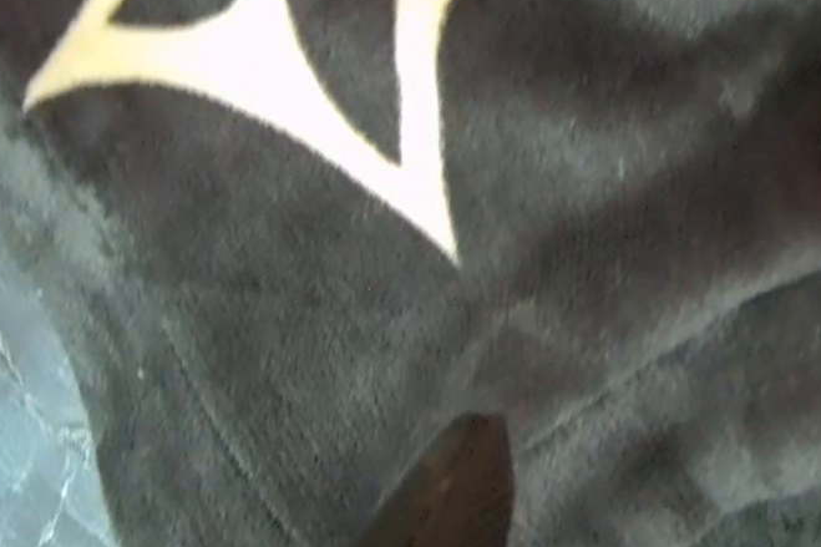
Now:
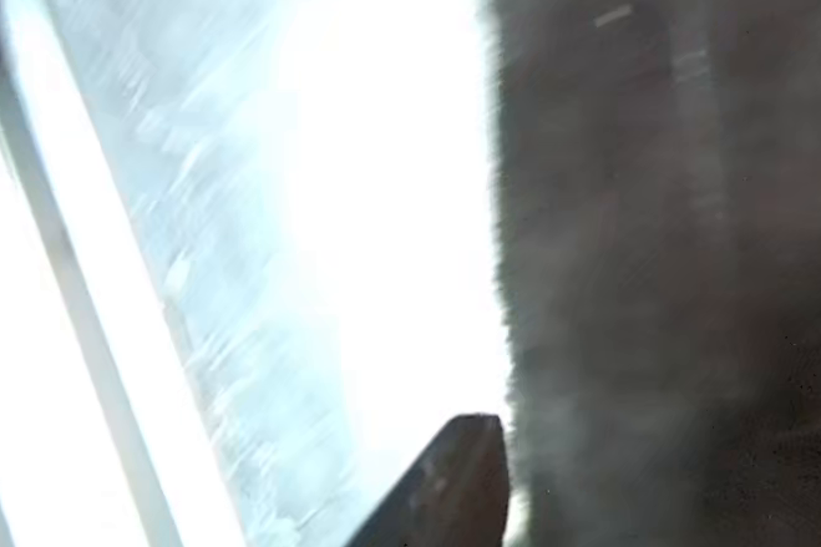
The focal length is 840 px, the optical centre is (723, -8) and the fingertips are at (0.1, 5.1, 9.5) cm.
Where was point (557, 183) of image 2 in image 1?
[147, 520]
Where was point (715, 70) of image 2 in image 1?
[203, 385]
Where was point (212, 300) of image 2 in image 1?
out of view
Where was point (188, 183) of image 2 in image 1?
out of view
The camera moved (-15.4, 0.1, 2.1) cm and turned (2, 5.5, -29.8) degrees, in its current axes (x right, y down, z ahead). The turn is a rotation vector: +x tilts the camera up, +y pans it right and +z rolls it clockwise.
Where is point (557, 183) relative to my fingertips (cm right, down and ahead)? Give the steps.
In image 1: (147, 520)
Lens distortion: small
With the camera's turn undone = (147, 520) rotated by (-2, -5.5, 29.8) degrees = (-211, 190)
Shift in x = -211 − 557 = -768 px
Pixels from centre = -211 − 723 = -934 px
Depth = (focal length × move right − pixels from centre × move ahead) ÷ shift = (840 × (-15.4) − (-934) × 2.1) ÷ (-768) = (-12936 − (-1961.4)) ÷ (-768) = -10974.6 ÷ (-768) = 14.3 cm
Right of the camera ≈ -2.8 cm
Down from the camera ≈ 3.0 cm
Offset = (right, down, depth) − fingertips = (-2.8, 3.0, 14.3) − (0.1, 5.1, 9.5) = (-2.9, -2.1, 4.8) cm
Is that point where the fingertips would close? no
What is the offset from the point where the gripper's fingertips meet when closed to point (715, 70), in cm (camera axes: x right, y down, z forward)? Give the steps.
In image 1: (203, 385)
Lens distortion: small
With the camera's turn undone = (203, 385) rotated by (-2, -5.5, 29.8) degrees = (-71, 90)
Shift in x = -71 − 715 = -786 px
Pixels from centre = -71 − 723 = -794 px
Depth = (focal length × move right − pixels from centre × move ahead) ÷ shift = (840 × (-15.4) − (-794) × 2.1) ÷ (-786) = (-12936 − (-1667.4)) ÷ (-786) = -11268.6 ÷ (-786) = 14.3 cm
Right of the camera = (x − centre x) × depth ÷ focal length = (715 − 723) × 14.3 ÷ 840 = -0.1 cm
Down from the camera = (y − centre y) × depth ÷ focal length = (70 − (-8)) × 14.3 ÷ 840 = 1.3 cm
Offset = (right, down, depth) − fingertips = (-0.1, 1.3, 14.3) − (0.1, 5.1, 9.5) = (-0.2, -3.8, 4.8) cm
Is that point where the fingertips would close? no
